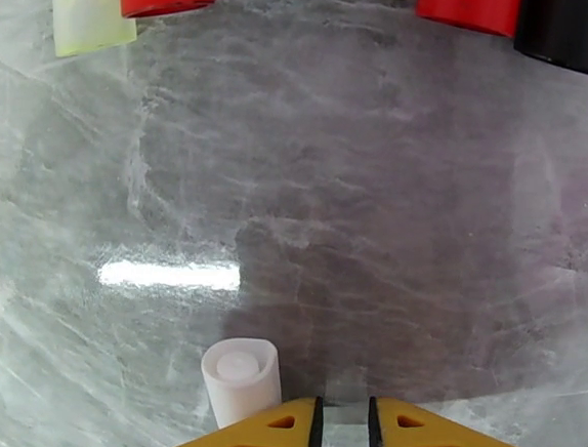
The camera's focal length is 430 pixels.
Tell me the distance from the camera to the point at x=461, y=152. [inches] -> around 2.8 inches
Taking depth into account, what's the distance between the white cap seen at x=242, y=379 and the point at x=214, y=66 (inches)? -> around 2.4 inches
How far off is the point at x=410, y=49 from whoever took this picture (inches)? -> around 2.6 inches
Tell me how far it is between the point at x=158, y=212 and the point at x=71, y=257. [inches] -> around 1.1 inches
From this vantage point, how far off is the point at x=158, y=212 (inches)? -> around 3.3 inches
